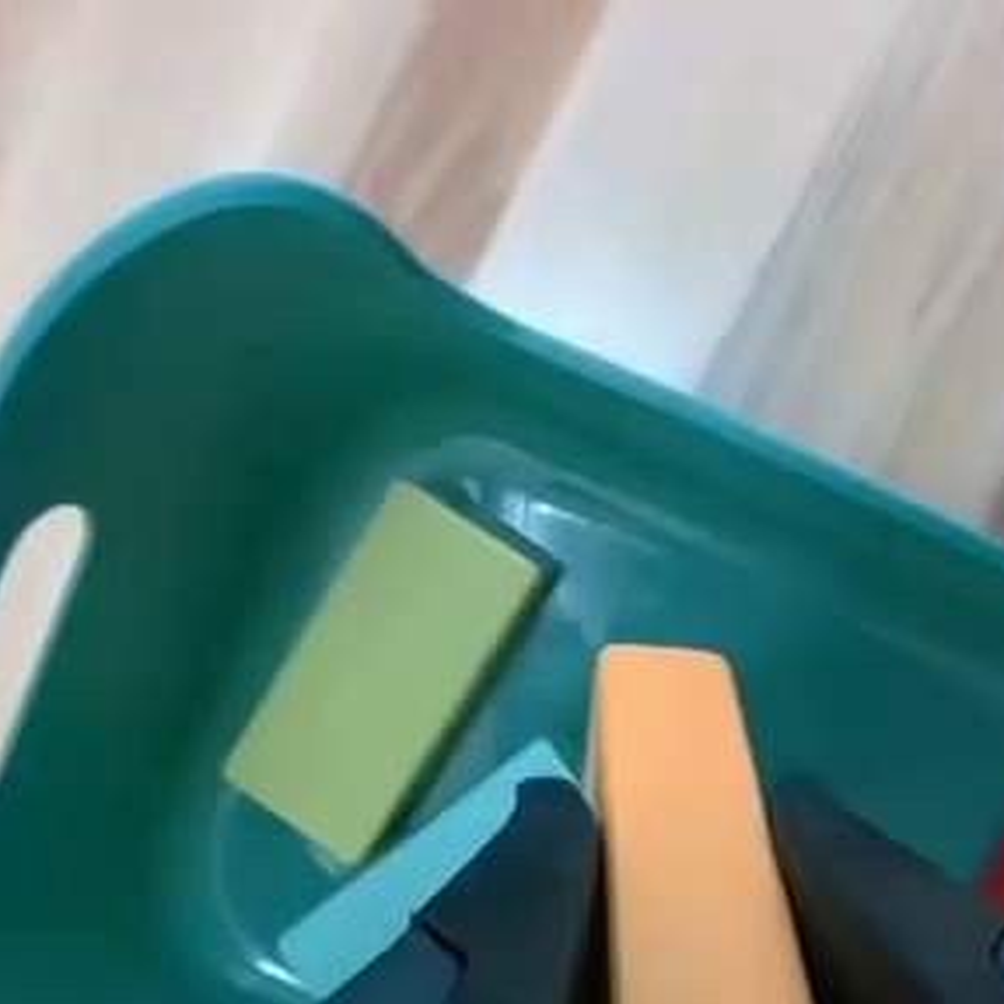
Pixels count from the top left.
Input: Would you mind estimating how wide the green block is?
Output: About 2.9cm.
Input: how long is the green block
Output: Roughly 6.0cm.
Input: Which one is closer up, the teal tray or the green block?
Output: Looks like the teal tray.
